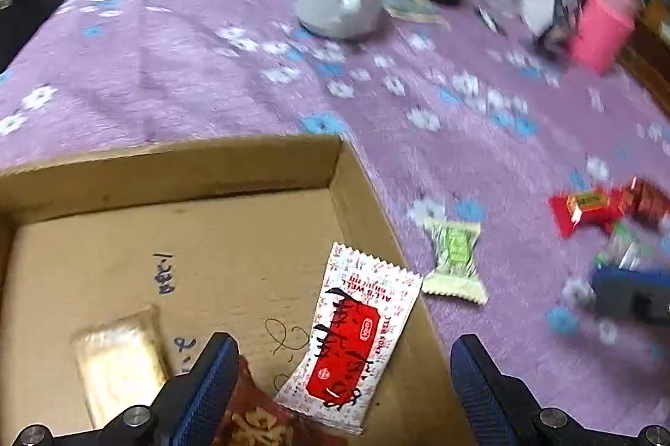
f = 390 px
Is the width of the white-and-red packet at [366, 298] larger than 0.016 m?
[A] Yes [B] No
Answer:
[A]
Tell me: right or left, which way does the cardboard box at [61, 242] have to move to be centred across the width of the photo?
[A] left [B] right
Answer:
[B]
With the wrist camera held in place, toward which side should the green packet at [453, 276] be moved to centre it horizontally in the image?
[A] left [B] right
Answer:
[A]
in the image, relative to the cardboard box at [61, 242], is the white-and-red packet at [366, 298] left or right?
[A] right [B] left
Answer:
[A]
